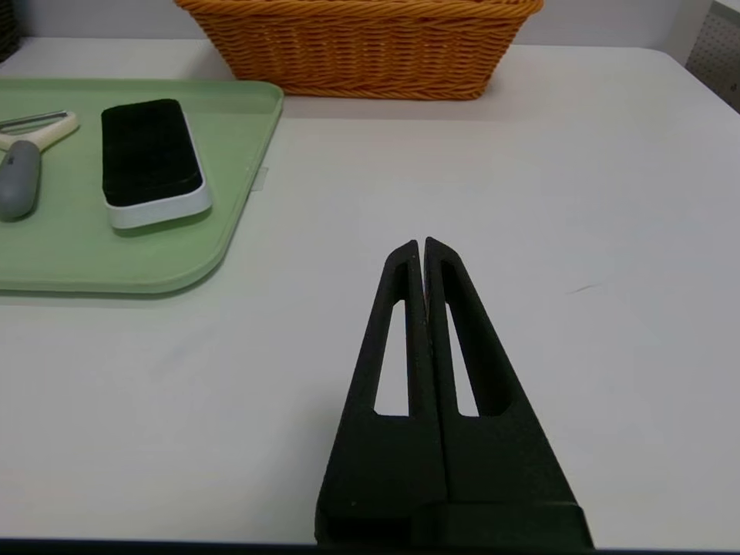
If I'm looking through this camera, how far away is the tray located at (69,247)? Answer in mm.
287 millimeters.
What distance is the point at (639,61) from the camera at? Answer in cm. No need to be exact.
53 centimeters.
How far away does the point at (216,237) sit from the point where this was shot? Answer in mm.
295 millimeters.
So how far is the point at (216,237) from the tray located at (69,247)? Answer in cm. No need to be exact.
8 centimeters.
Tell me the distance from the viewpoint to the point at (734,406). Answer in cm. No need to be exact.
21 centimeters.
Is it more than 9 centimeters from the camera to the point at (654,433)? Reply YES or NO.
YES.
